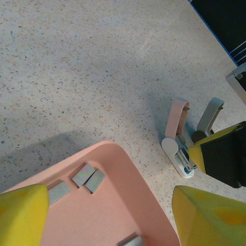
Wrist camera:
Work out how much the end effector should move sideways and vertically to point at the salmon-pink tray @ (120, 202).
0.5 inches right and 4.2 inches down to line up with the salmon-pink tray @ (120, 202).
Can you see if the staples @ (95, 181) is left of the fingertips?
yep
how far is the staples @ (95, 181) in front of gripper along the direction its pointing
I'd say 3.7 inches.
